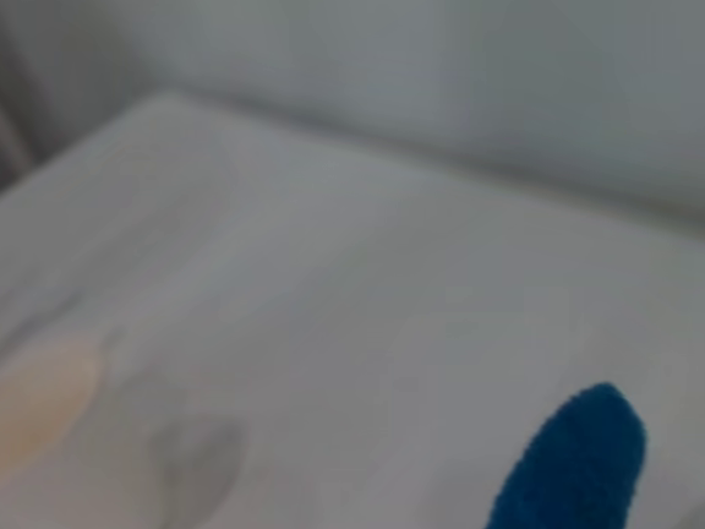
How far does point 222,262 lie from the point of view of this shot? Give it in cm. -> 49.1 centimetres
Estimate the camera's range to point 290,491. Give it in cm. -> 33.8 centimetres
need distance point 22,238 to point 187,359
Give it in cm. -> 26.8 centimetres
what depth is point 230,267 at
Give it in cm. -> 48.3 centimetres
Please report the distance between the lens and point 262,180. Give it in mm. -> 553 millimetres
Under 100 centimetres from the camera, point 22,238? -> Yep
